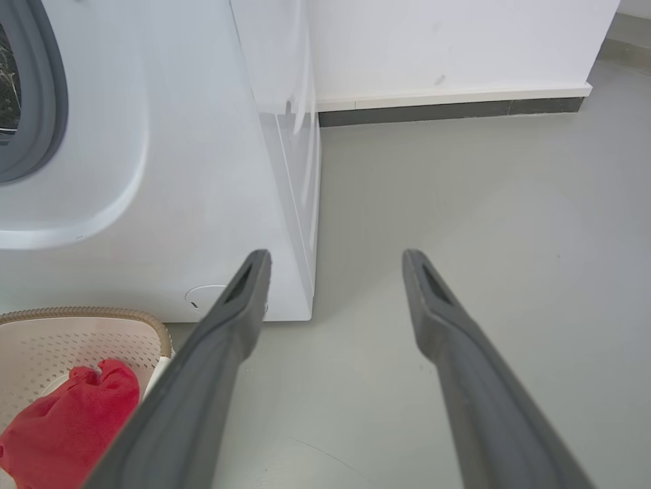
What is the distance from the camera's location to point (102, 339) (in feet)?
1.51

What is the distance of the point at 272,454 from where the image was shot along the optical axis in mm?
436

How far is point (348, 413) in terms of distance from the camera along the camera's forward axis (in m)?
0.46

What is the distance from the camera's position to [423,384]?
470mm

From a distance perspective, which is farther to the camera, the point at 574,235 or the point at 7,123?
the point at 574,235

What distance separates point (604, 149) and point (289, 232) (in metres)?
0.81

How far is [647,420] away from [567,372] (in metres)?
0.10

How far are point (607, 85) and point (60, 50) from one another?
1.25m

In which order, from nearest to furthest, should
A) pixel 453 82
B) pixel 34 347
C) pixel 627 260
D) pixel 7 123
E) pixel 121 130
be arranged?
pixel 121 130, pixel 7 123, pixel 34 347, pixel 627 260, pixel 453 82

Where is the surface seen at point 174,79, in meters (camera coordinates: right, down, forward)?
(-0.105, -0.115, 0.230)

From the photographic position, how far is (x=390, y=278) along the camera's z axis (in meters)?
0.59

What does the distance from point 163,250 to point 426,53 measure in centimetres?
72.0

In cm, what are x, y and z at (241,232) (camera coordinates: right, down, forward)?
(-9.0, -1.3, 35.7)

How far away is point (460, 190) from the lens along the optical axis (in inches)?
27.83

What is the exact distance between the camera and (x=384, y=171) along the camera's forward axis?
0.78 metres

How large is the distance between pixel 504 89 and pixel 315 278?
67.5 cm

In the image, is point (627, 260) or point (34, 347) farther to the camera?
point (627, 260)

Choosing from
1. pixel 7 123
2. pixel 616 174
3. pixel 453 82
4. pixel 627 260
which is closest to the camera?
pixel 7 123

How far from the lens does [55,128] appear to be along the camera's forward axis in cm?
28.1

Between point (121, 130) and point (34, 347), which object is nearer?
point (121, 130)

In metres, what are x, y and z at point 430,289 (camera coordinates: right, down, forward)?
(0.029, 0.012, 0.091)

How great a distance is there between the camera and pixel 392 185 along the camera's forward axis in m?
0.74

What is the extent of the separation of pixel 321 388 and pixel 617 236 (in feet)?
1.95
